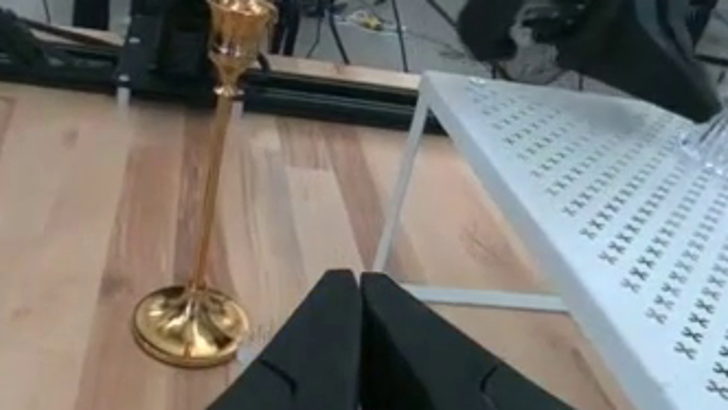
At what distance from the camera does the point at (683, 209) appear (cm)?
About 31.8 centimetres
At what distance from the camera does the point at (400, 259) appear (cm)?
About 51.5 centimetres
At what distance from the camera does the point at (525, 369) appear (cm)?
About 44.6 centimetres
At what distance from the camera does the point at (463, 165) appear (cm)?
About 67.9 centimetres
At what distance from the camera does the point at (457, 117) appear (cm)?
About 35.7 centimetres
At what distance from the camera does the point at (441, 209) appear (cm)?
About 59.7 centimetres
